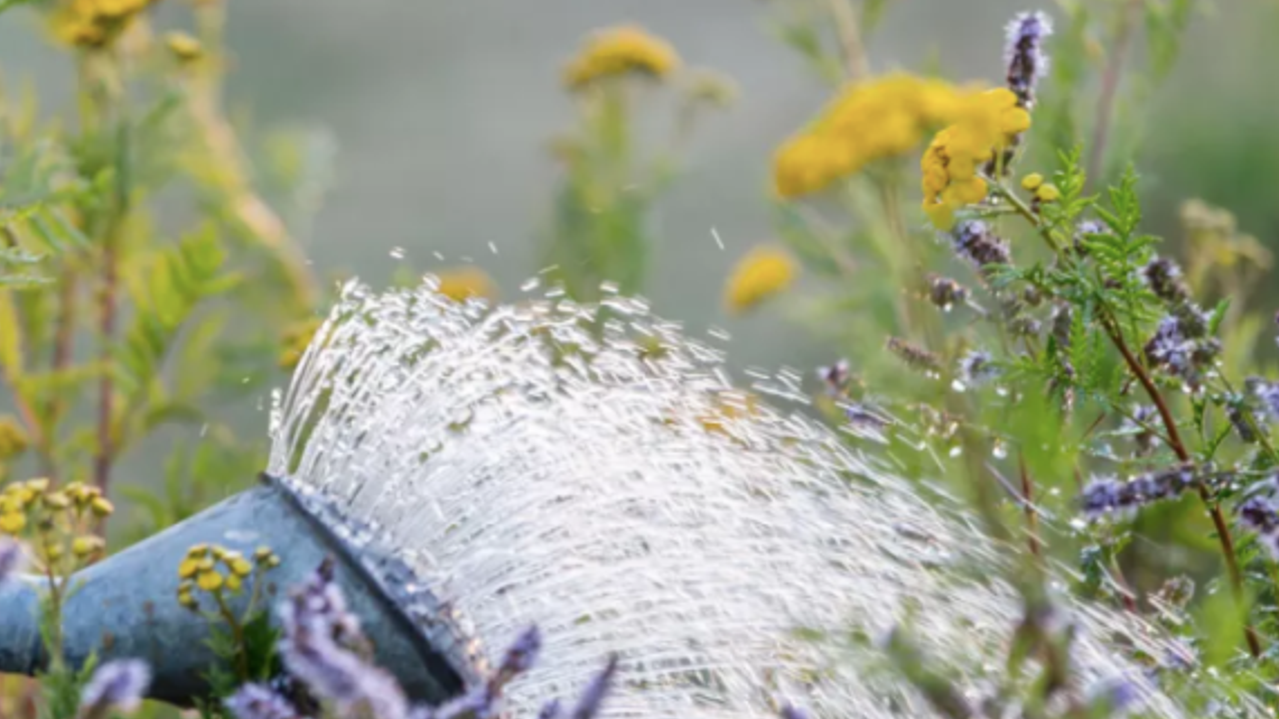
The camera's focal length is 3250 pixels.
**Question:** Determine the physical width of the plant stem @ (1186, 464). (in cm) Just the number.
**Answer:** 0.3

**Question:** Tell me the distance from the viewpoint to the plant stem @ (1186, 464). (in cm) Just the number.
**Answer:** 107.8

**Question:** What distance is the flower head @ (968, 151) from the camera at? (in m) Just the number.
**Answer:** 1.015

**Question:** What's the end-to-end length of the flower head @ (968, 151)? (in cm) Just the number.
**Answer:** 4.7

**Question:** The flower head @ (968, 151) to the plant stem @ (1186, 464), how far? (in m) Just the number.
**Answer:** 0.143

